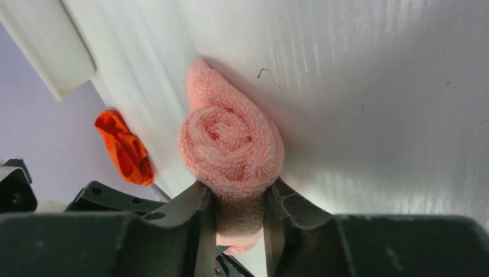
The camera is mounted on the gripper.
Input: Quick check: fingertips to the red-orange towel at <126, 149>, along the approach axis, how far in meters? Use a full sentence.
Output: In the gripper's forward direction, the gap from the tips to the red-orange towel at <126, 149> measures 0.233 metres.
Input: Estimate the distance between the fingertips and the pink towel at <229, 141>. Use meters. Use a full sentence.
Output: The pink towel at <229, 141> is located 0.031 metres from the end effector's fingertips.
Input: Determine the left-right offset of the red-orange towel at <126, 149> from the fingertips. Use meters. Use a full sentence.
Output: The horizontal offset in the image from the tool tip to the red-orange towel at <126, 149> is 0.245 metres to the left.
